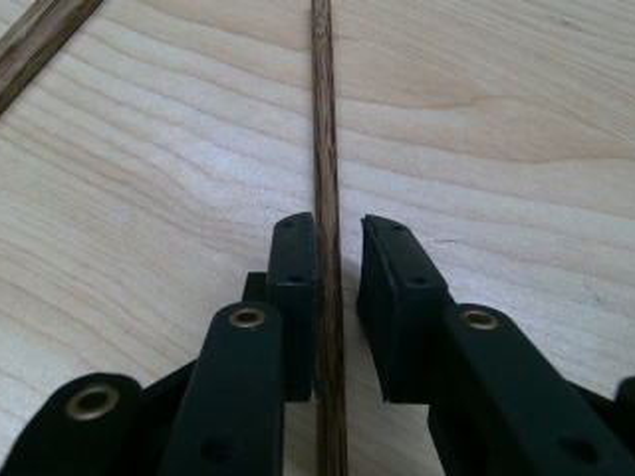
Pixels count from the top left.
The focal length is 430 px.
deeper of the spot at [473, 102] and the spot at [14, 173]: The spot at [473, 102]
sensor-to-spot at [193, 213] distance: 11.8 cm
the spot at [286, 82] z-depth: 13.6 cm
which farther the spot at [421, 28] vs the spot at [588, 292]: The spot at [421, 28]
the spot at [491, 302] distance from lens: 11.5 cm
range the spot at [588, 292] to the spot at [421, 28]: 9.9 cm
